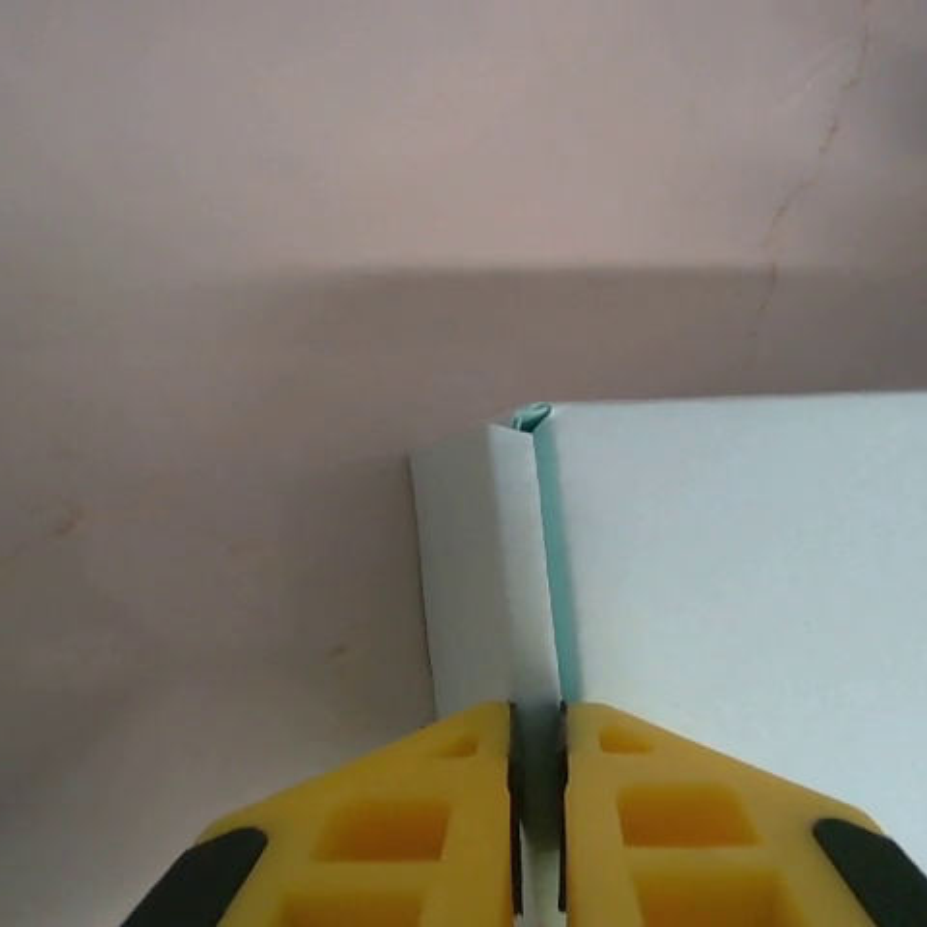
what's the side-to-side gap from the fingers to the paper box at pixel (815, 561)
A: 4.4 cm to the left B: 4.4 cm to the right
B
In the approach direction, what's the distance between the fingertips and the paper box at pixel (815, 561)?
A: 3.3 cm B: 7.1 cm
A
